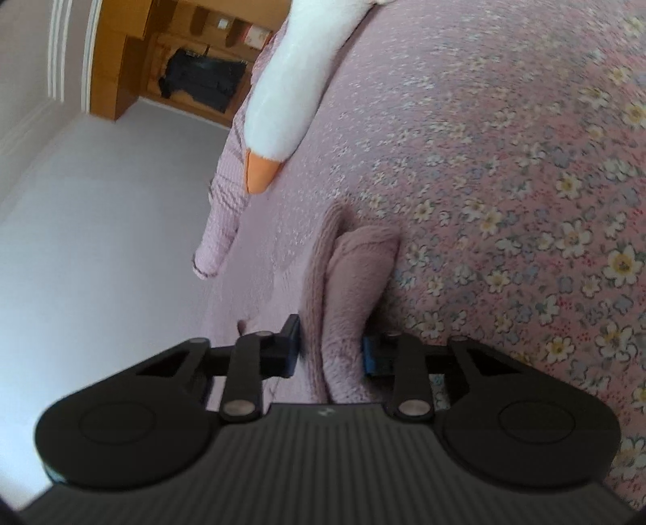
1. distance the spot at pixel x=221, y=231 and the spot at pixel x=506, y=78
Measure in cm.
100.5
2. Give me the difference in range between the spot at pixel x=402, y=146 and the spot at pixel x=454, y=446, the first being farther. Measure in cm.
16.7
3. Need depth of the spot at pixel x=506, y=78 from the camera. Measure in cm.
13.0
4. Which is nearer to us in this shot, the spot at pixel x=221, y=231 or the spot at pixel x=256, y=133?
spot at pixel x=256, y=133
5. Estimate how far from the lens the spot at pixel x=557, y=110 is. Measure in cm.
9.6
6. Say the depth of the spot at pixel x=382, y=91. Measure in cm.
28.6
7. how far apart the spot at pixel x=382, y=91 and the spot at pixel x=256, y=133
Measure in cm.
35.0
